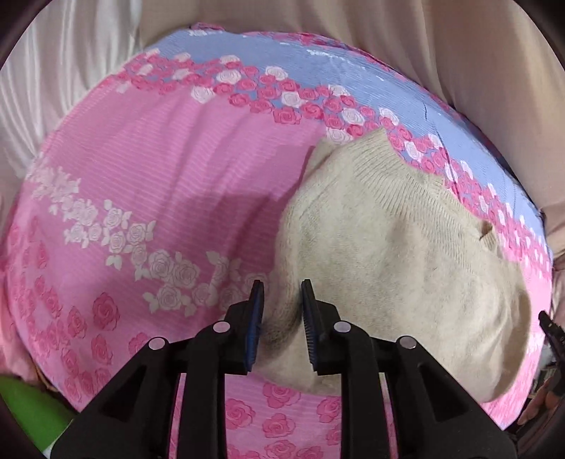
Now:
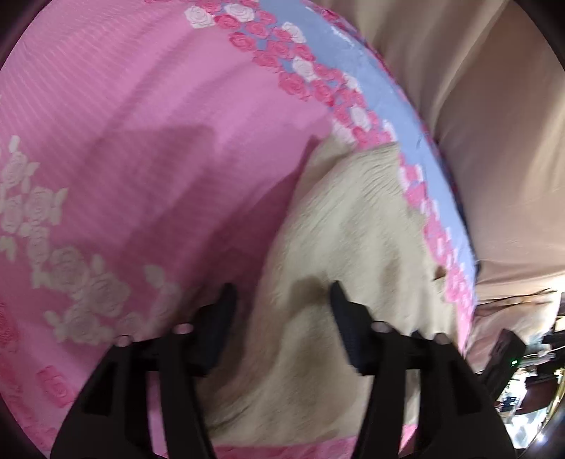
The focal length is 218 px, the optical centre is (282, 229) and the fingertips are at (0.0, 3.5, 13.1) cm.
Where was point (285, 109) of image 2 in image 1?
[283, 136]
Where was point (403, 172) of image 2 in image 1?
[413, 146]
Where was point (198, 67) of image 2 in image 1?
[215, 130]
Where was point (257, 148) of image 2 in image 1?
[268, 169]
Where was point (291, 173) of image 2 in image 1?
[298, 179]
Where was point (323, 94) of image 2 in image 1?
[312, 112]
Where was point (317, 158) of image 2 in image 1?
[314, 160]
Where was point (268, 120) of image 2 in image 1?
[272, 148]
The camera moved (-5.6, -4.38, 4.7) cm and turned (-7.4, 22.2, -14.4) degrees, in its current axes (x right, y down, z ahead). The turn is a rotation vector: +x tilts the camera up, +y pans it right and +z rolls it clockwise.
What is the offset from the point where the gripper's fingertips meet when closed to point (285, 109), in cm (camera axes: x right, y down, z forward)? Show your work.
Match in image 1: (283, 136)
Lens distortion: noticeable, but triangulation still works here
With the camera's turn undone = (283, 136) rotated by (7.4, -22.2, 14.4) degrees = (223, 86)
Parallax in x = 223 - 285 = -62 px
Pixels from centre = 223 - 282 = -59 px
Depth = (focal length * move right - pixels from centre * move ahead) / parallax = (218 * (-5.6) - (-59) * 4.7) / (-62) = (-1220.8 - (-277.3)) / (-62) = -943.5 / (-62) = 15.2 cm
Right of the camera ~ 0.2 cm
Down from the camera ~ -9.4 cm
From the fingertips = (right, down, depth) - fingertips = (0.2, -9.4, 15.2) - (0.0, 3.5, 13.1) = (0.2, -12.9, 2.1) cm
Would closing now pinch that exact spot? no
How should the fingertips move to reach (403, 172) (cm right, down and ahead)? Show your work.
Match in image 1: (413, 146)
Lens distortion: too large to triangulate
Depth by eye ~ 26.6 cm
Right of the camera ~ 17.2 cm
Down from the camera ~ -8.0 cm
From the fingertips = (right, down, depth) - fingertips = (17.2, -8.0, 26.6) - (0.0, 3.5, 13.1) = (17.2, -11.5, 13.5) cm
Would closing now pinch that exact spot? no
